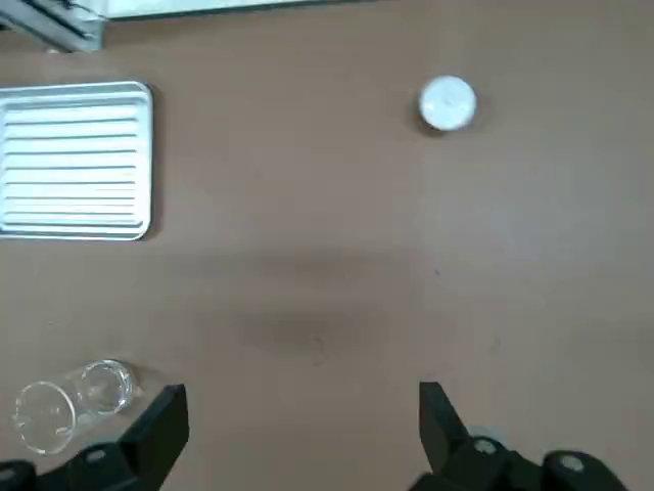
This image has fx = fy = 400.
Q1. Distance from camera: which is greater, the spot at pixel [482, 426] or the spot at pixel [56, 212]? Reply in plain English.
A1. That would be the spot at pixel [56, 212].

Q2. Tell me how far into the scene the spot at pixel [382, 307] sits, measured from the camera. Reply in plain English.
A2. The camera is 44.5 cm from the spot at pixel [382, 307].

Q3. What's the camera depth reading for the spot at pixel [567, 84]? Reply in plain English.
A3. Somewhere near 40.4 cm.

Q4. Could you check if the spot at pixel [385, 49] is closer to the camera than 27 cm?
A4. no

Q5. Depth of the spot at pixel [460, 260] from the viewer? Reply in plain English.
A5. Roughly 42.8 cm.

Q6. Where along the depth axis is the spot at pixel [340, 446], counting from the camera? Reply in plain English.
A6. Maybe 45.9 cm.

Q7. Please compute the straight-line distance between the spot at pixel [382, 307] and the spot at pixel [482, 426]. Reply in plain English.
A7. About 16.7 cm.

